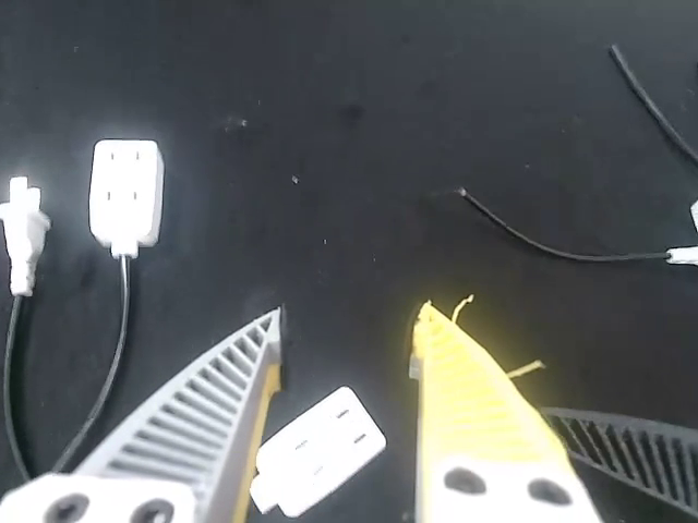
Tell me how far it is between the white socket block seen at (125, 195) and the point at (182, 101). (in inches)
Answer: Just about 3.3 inches.
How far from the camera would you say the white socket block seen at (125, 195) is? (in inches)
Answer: It's about 9.9 inches away.
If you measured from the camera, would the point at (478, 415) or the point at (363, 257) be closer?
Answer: The point at (478, 415) is the nearer one.
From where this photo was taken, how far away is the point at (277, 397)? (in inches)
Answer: About 9.1 inches.
